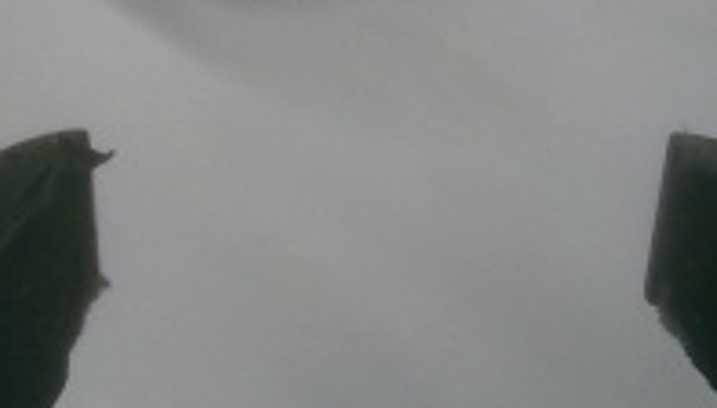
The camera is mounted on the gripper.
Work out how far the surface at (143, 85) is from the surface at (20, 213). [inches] 8.0
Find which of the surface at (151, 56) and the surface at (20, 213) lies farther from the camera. surface at (151, 56)
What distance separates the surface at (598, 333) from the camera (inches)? 8.8
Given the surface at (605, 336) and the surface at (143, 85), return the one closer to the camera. surface at (605, 336)
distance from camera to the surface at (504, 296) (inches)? 8.9
